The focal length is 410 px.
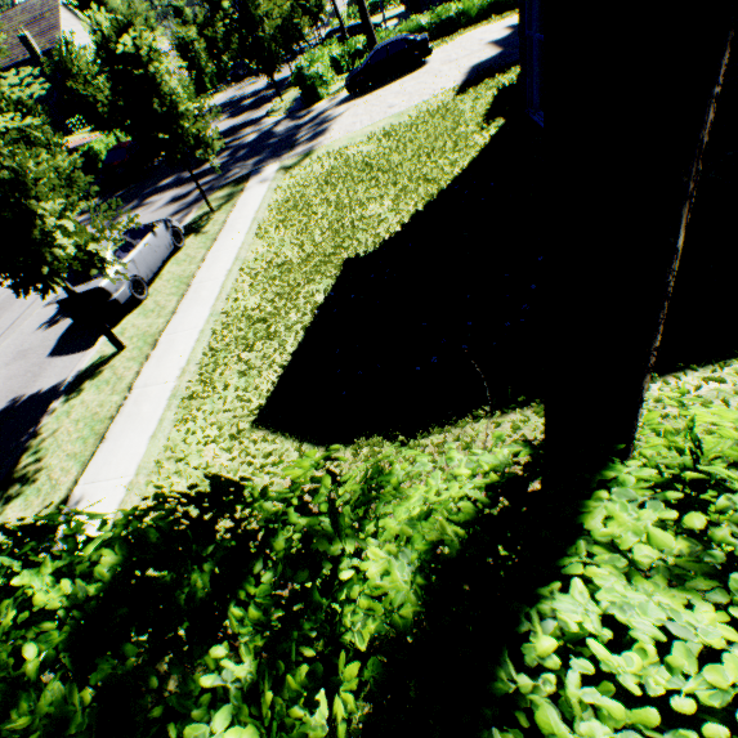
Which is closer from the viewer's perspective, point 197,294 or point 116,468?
point 116,468

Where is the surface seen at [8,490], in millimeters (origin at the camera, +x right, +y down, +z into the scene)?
(-6699, 2236, 7631)

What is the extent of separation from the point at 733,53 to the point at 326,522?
1095 centimetres

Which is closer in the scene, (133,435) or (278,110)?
(133,435)

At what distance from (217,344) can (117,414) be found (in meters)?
2.41

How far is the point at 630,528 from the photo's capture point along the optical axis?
5.74 feet

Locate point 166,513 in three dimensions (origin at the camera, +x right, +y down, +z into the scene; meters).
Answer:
(-1.30, 0.92, 2.66)

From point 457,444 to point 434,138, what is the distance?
11874 millimetres

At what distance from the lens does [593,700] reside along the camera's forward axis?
135cm

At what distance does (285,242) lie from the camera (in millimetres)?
12127

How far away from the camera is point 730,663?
1486 mm

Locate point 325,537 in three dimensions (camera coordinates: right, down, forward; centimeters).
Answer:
(-24, 91, 227)

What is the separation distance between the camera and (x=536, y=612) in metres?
1.58

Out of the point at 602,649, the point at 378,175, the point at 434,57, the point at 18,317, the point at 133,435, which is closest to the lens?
the point at 602,649

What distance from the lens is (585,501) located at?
1.93 meters

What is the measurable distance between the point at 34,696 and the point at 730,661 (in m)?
3.04

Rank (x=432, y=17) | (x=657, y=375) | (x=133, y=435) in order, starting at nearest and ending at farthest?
(x=657, y=375) < (x=133, y=435) < (x=432, y=17)

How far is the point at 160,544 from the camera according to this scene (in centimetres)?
247

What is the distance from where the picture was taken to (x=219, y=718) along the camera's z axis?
175cm

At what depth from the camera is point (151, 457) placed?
7.22 m

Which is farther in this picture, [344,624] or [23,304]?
[23,304]

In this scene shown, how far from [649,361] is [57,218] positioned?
9.43 meters

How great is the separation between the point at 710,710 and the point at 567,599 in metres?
0.90
